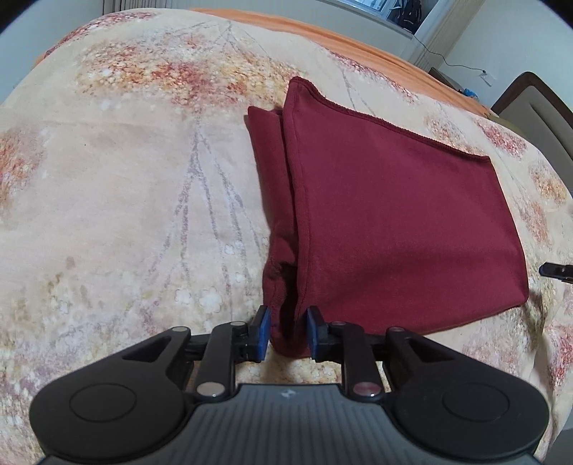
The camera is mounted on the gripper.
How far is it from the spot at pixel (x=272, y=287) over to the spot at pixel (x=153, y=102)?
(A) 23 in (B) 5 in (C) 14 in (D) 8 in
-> D
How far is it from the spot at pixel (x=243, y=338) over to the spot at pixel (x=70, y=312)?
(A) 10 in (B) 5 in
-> B
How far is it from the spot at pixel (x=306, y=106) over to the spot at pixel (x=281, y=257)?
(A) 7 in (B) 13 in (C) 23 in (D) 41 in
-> A
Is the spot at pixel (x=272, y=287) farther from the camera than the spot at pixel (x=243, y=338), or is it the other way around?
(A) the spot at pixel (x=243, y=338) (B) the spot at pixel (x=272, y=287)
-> B
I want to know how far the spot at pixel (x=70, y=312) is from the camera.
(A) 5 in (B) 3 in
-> A
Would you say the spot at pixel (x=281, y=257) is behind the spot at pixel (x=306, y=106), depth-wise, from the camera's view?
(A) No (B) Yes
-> A
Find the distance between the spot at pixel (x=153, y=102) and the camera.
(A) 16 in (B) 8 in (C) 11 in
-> B
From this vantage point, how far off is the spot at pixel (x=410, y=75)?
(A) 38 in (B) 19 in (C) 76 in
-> A
